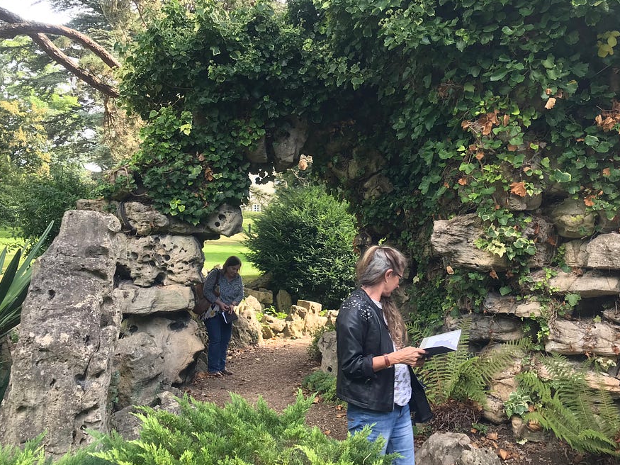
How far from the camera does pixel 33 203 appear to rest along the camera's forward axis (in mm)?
8213

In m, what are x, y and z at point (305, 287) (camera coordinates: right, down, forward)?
(-0.13, 1.48, 12.38)

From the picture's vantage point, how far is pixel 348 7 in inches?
198

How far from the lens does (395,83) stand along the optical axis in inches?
220

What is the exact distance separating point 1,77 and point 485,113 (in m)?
23.7

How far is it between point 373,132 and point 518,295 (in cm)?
313

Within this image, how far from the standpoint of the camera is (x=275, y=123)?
6500 mm

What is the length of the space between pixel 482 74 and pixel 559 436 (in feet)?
11.2

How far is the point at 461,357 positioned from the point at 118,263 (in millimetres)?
4374

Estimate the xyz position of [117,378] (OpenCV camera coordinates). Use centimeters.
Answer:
(-195, 148, 471)

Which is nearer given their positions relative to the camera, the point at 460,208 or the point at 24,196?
the point at 460,208

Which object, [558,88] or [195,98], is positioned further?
[195,98]

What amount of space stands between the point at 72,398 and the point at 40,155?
15.4 meters

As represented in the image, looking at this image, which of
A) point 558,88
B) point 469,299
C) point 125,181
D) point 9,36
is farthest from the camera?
point 9,36

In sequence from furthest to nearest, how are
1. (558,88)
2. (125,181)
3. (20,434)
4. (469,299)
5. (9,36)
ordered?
(9,36) → (125,181) → (469,299) → (558,88) → (20,434)

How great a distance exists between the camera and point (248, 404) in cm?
250

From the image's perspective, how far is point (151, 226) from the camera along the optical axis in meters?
6.21

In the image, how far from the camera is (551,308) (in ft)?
15.1

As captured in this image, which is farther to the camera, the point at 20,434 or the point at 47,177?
the point at 47,177

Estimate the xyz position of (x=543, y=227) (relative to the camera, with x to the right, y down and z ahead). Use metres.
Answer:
(2.46, -0.05, 4.76)

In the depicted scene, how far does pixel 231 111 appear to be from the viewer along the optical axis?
636 centimetres

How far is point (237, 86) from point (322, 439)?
500cm

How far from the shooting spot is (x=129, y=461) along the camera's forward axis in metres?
1.99
